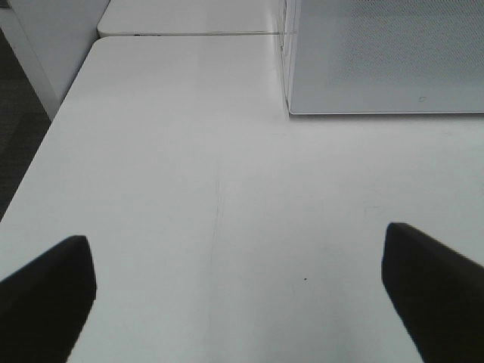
**Question:** Are my finger tips less than 700 millimeters off from the white microwave @ x=358, y=56? Reply YES or NO.
**Answer:** YES

